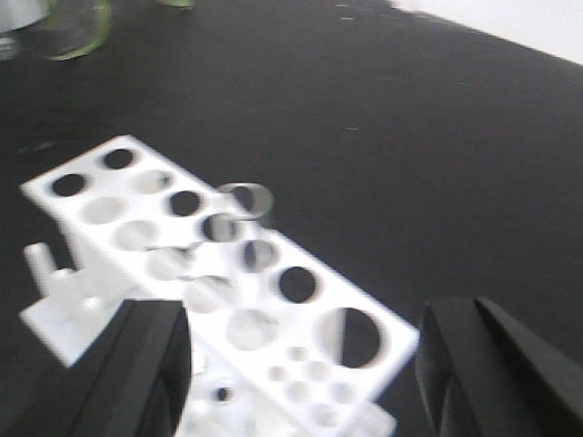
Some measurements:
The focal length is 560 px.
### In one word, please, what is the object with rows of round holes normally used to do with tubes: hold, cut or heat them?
Hold

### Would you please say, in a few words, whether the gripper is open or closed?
It is open

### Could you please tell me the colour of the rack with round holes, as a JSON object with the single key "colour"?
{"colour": "white"}

### How far off is the white rack seen at (314, 362) from whoever took this picture? (in metres)
0.245 m.

